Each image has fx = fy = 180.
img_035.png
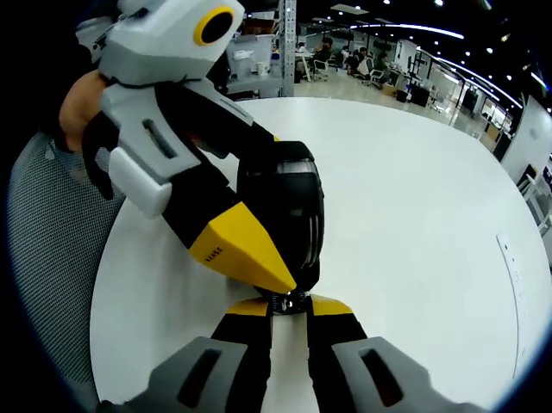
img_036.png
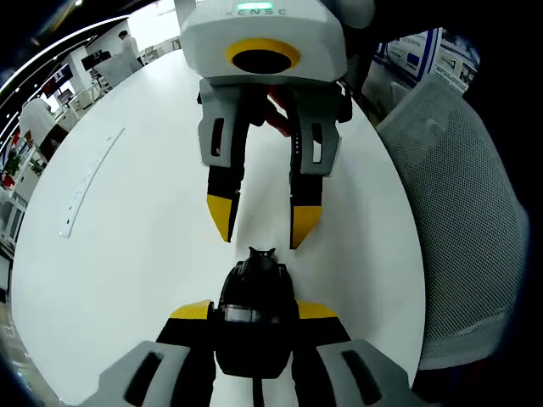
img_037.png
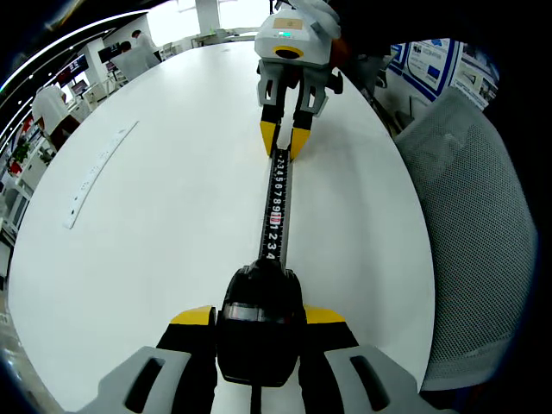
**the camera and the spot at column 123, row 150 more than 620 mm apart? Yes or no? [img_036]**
No

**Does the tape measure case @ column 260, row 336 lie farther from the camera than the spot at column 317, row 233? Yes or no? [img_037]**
No

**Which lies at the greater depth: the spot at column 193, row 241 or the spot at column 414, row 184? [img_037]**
Of the two, the spot at column 193, row 241 and the spot at column 414, row 184, the farther is the spot at column 414, row 184.

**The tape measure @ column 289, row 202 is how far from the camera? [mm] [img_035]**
The estimated depth of the tape measure @ column 289, row 202 from the camera is 83 mm.

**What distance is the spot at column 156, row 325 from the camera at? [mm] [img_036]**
From the lens, the spot at column 156, row 325 is about 142 mm away.

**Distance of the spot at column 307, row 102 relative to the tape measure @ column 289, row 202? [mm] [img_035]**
Going straight from the tape measure @ column 289, row 202 to the spot at column 307, row 102 covers 387 mm.

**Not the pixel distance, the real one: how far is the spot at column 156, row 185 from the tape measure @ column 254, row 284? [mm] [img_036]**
Straight-line distance, the spot at column 156, row 185 to the tape measure @ column 254, row 284: 213 mm.

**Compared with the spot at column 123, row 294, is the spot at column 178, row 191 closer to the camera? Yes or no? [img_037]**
No

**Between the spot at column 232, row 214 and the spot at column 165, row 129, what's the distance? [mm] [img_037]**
Between the spot at column 232, row 214 and the spot at column 165, row 129, the distance is 252 mm.

